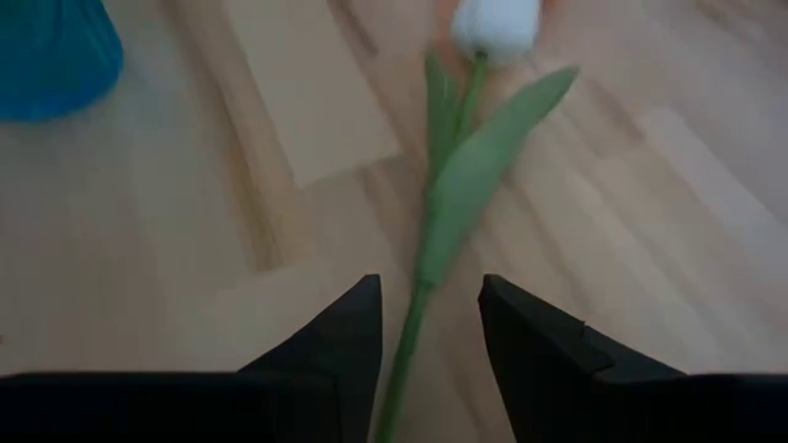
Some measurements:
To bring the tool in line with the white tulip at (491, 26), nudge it right.
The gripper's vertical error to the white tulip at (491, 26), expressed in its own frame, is 2.9 in up.
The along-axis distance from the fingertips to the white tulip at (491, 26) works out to 3.0 in.
